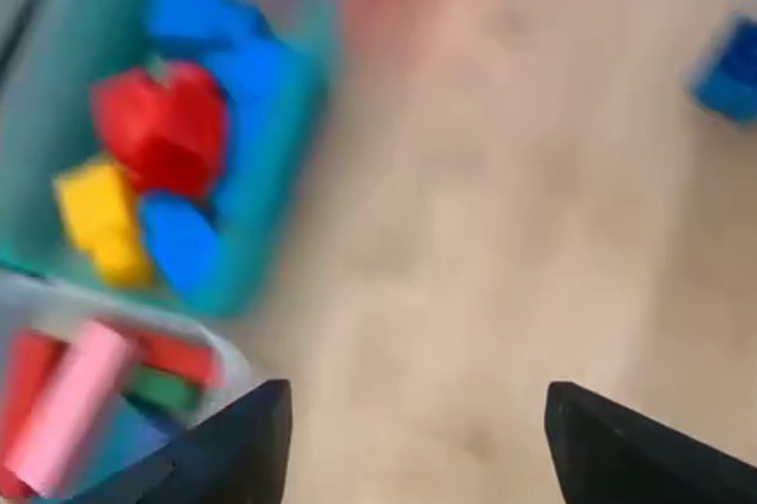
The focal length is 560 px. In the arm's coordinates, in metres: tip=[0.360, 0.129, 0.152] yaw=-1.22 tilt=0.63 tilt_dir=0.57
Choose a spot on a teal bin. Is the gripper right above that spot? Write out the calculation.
Teal bin: at (264, 198)
Going straight down, the gripper lands at: (444, 446)
Gap right in the image ≈ -0.077 m
Gap up in the image ≈ 0.109 m
Image right, in the arm's axes = (cos(yaw), sin(yaw)) = (cos(-1.22), sin(-1.22)) = (0.344, -0.939)
Image up, in the arm's axes = (-sin(yaw), cos(yaw)) = (0.939, 0.344)
Move = gap right × image right + gap up × image up = -0.077 × (0.344, -0.939) + 0.109 × (0.939, 0.344) = (0.076, 0.110) m
Target = tip + move = (0.360, 0.129) + (0.076, 0.110) = (0.436, 0.239) m
Length of the move = √(0.076² + 0.110²) = 0.134 m
Lined up (within 0.02 m)? 0.134 ≥ 0.02, so no
